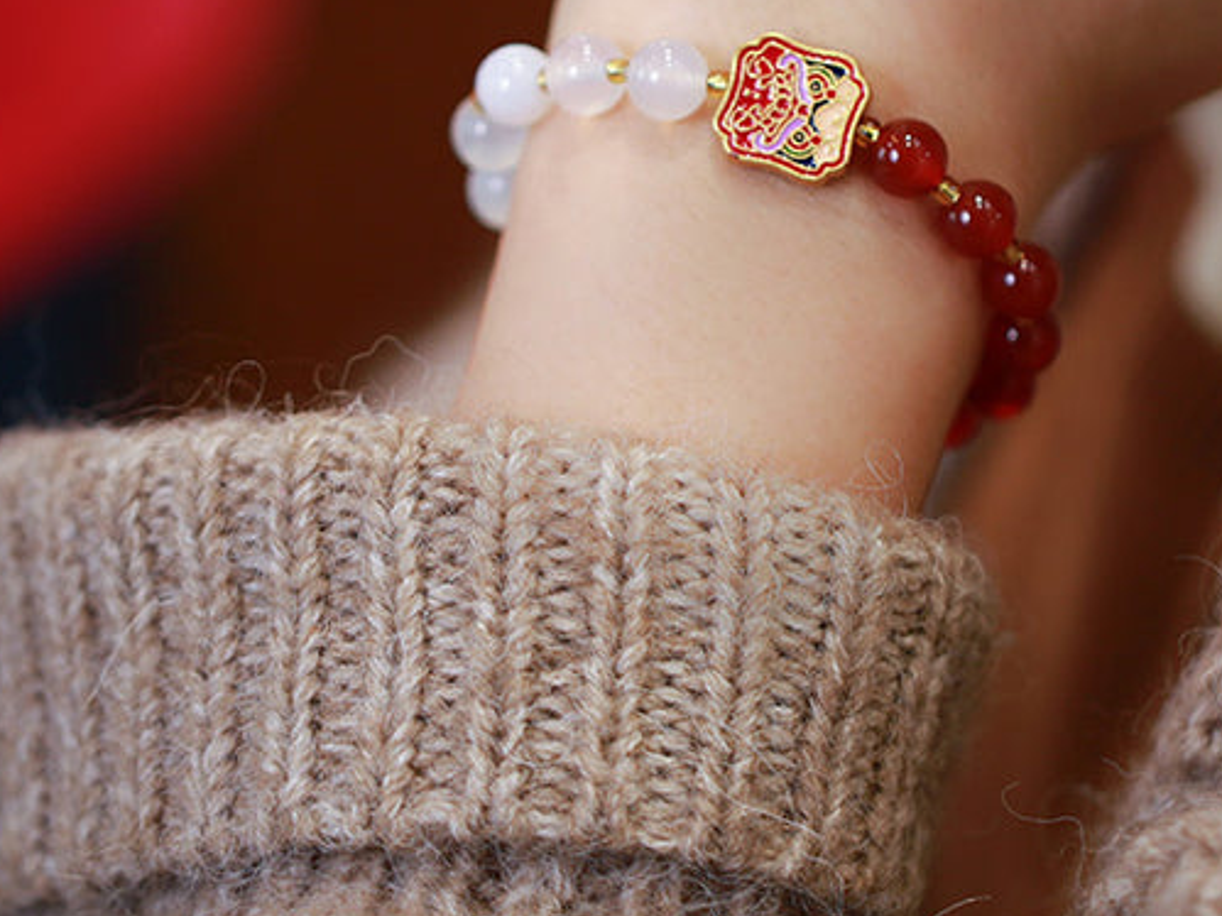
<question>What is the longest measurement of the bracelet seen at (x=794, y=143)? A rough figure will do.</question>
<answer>~7 cm</answer>
